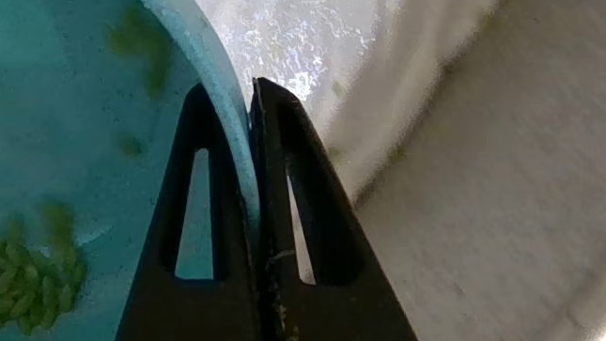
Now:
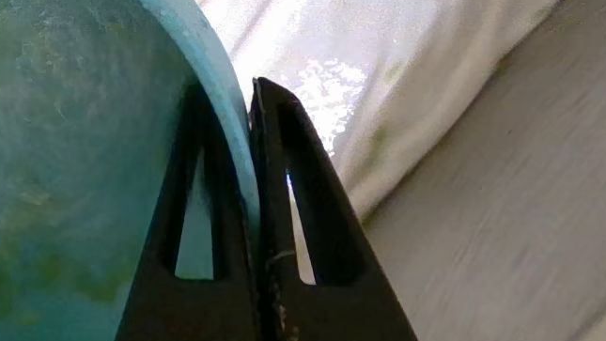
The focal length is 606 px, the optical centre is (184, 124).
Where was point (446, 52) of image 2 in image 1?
[390, 64]
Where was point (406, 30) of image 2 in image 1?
[347, 45]
